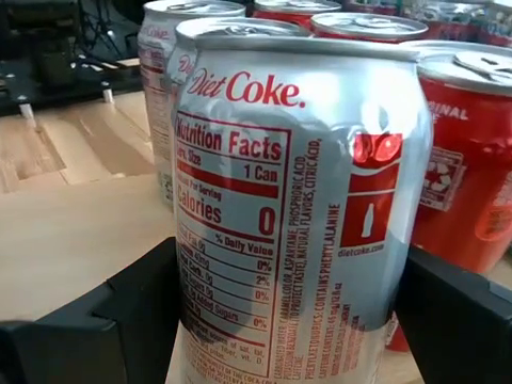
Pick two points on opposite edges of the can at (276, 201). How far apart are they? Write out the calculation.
True size ≈ 5.4 cm
Edges: (174, 201), (418, 201)
Apparent size = 418 - 174 = 244 px
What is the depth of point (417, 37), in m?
0.151
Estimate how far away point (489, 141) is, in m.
0.101
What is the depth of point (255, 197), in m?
0.065
